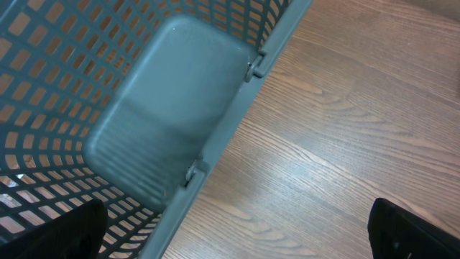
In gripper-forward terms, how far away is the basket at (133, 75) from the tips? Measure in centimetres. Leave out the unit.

40.0

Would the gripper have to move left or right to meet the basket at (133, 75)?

left

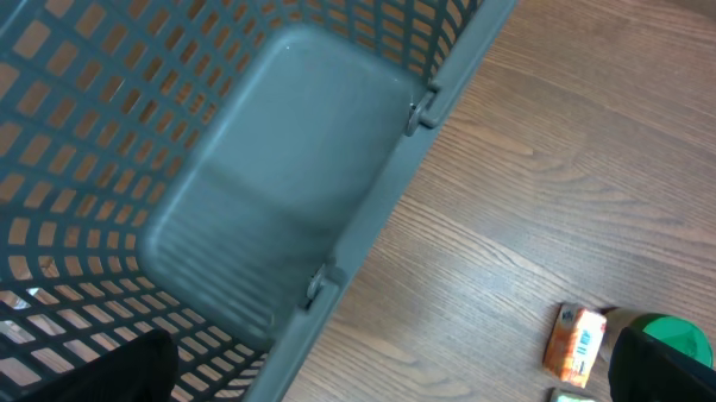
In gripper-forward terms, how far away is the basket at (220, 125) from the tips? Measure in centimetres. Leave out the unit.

39.3

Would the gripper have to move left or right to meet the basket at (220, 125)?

left

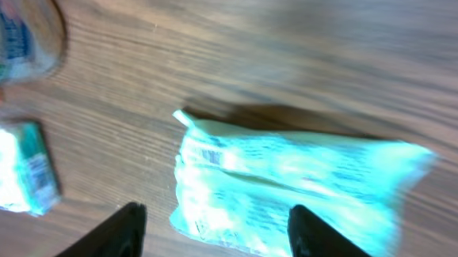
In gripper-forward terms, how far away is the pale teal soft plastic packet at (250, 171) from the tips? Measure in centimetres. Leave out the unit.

4.6

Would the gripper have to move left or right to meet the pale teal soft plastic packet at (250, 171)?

right

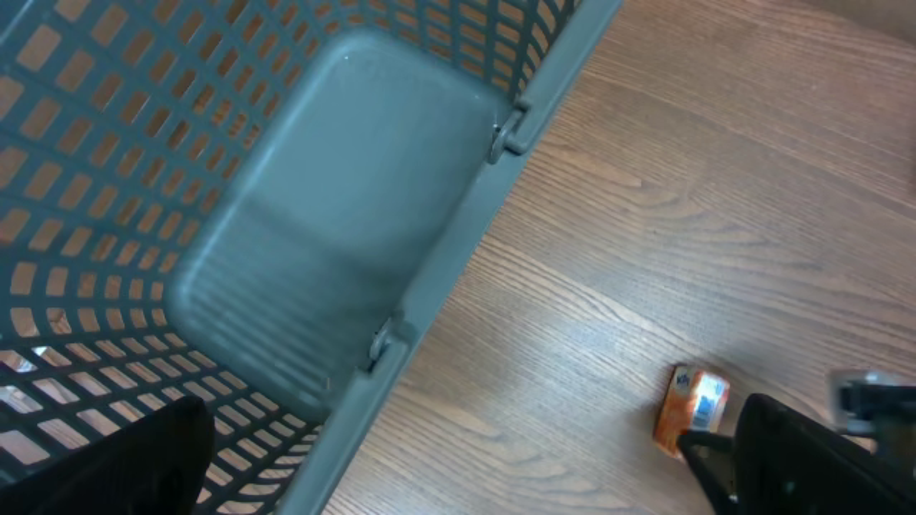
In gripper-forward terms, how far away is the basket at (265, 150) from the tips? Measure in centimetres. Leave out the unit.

40.0

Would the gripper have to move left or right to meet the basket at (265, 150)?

left

